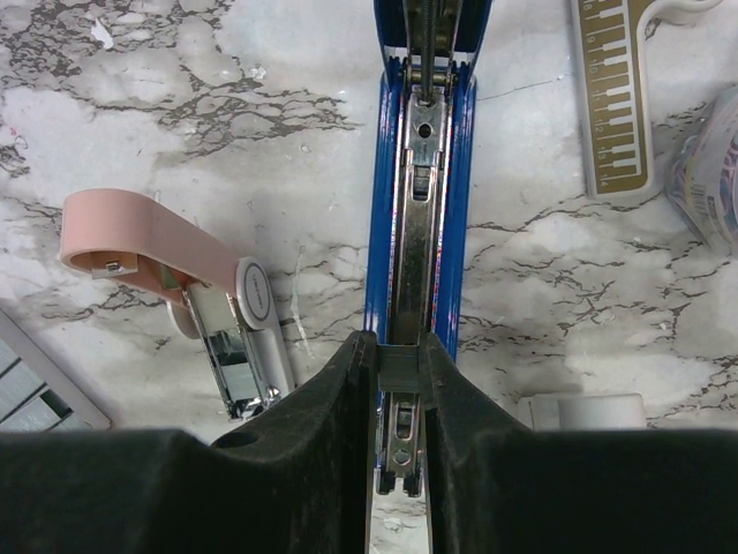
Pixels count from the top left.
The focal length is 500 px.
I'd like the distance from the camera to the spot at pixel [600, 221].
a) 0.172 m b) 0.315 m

a)

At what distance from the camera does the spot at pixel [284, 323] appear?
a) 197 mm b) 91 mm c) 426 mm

a)

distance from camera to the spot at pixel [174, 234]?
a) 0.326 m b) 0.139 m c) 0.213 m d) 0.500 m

b)

